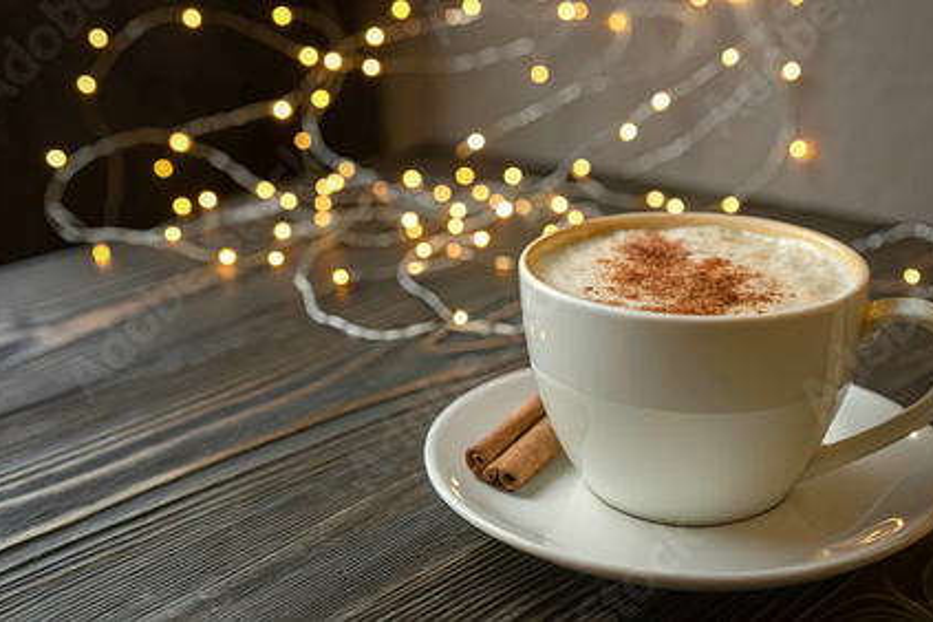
What distance is the white saucer from the camera at?
Answer: Around 43.1 centimeters.
What distance is the cup handle from the camera at?
Answer: Around 44.6 centimeters.
What distance is the frothy milk foam from the camera at?
Answer: Around 46.2 centimeters.
What distance is the white coffee cup from the camera at?
Answer: Around 42.1 centimeters.
What distance is the cinnamon stick at pixel (503, 435) from the camera at?
Answer: Around 48.1 centimeters.
What distance is point (7, 358) from the camera at?
Answer: Around 60.2 centimeters.
Need depth of point (779, 444) from the camera.
Answer: Around 43.6 centimeters.
